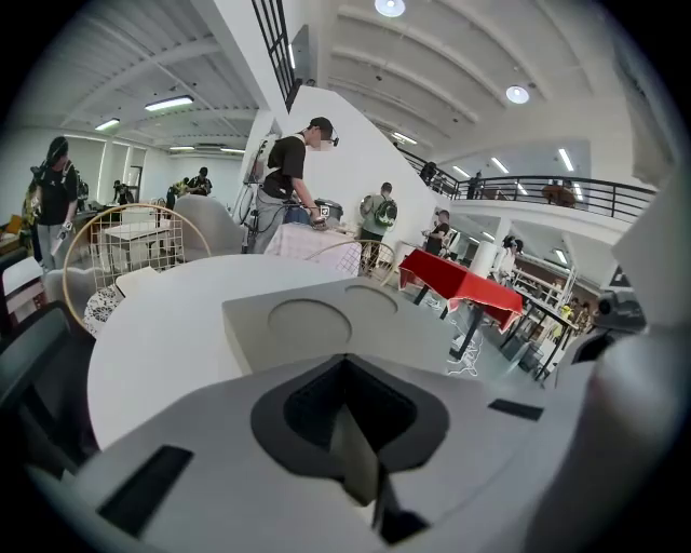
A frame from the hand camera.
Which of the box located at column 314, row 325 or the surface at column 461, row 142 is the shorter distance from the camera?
the box located at column 314, row 325

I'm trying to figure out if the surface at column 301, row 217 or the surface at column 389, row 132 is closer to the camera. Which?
the surface at column 301, row 217

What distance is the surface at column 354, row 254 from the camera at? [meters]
approximately 1.20 m

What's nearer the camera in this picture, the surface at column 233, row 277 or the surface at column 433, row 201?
the surface at column 233, row 277

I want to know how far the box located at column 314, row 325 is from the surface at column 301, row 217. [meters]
approximately 2.41 m

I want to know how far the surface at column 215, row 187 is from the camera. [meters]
approximately 4.30 m

